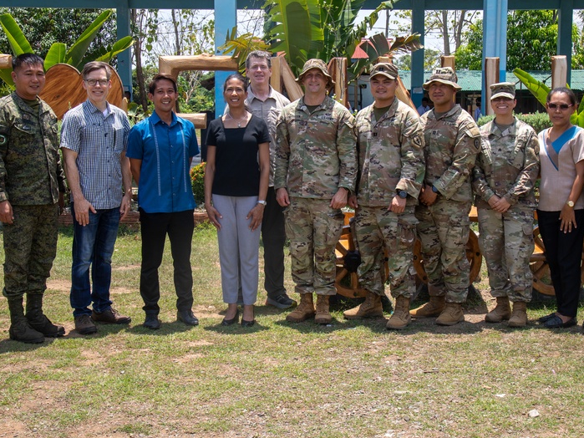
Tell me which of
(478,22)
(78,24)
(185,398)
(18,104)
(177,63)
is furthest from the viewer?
(478,22)

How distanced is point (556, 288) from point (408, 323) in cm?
118

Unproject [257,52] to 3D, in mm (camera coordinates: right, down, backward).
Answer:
(-284, -1389, -6060)

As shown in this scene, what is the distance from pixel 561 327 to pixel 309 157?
7.61 ft

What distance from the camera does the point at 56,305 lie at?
6437 millimetres

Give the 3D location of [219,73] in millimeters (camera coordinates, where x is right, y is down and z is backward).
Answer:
(-1186, -2371, -11920)

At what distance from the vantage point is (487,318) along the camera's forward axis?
5.68m

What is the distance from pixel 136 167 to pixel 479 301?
3.12 m

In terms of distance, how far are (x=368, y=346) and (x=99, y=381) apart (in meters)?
1.82

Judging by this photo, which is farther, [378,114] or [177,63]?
[177,63]

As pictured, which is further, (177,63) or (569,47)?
(569,47)

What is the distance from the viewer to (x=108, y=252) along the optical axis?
5.65 meters

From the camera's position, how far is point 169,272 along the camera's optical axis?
7.78 m

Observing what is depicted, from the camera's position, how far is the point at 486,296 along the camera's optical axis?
665 cm

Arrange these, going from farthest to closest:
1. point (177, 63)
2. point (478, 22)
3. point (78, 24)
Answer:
1. point (478, 22)
2. point (78, 24)
3. point (177, 63)

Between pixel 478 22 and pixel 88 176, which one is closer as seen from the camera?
pixel 88 176

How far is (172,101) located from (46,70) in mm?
6188

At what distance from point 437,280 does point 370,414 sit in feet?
6.77

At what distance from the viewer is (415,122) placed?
539 centimetres

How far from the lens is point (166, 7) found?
24.3 metres

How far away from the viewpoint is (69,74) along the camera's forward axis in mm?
10082

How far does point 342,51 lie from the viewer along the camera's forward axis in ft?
33.2

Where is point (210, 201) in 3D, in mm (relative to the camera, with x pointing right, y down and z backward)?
(-636, -134, -5685)
